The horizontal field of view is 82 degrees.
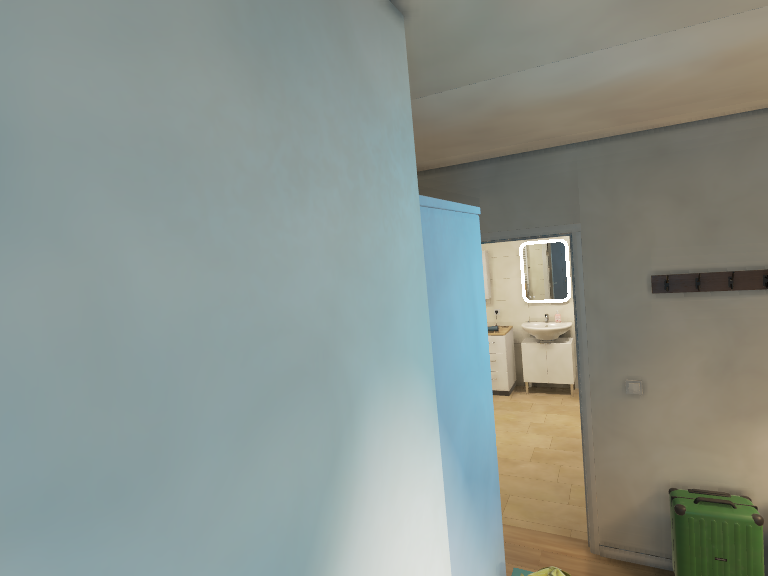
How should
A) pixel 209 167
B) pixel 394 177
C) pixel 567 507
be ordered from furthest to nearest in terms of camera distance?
1. pixel 567 507
2. pixel 394 177
3. pixel 209 167

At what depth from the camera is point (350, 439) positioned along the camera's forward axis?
726 millimetres

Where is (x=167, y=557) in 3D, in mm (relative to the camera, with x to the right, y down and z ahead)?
(-209, 260, 426)

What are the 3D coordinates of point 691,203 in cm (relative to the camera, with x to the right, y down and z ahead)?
(162.4, -44.6, 233.3)

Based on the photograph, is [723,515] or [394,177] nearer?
[394,177]

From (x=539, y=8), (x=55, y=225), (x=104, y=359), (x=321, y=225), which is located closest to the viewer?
(x=55, y=225)

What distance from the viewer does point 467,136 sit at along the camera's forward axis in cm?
217.2

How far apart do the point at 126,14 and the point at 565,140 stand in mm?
2468

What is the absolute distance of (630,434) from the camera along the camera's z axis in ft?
8.479

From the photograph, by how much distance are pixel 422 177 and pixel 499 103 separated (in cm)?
129.4

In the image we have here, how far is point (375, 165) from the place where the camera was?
852 mm

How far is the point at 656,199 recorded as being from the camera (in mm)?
2401

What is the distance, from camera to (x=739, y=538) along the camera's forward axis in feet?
7.176

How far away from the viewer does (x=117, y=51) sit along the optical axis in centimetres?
40.6

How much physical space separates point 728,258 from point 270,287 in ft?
8.485

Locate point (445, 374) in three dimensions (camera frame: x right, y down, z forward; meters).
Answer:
(0.167, 0.236, 1.203)

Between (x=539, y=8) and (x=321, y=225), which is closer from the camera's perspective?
(x=321, y=225)

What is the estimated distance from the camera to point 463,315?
4.507 ft

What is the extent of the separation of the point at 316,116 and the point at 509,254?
560.1 centimetres

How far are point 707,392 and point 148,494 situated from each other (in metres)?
2.818

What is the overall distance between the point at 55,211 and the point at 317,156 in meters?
0.391

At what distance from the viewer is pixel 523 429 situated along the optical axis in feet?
15.322

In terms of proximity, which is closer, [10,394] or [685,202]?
[10,394]
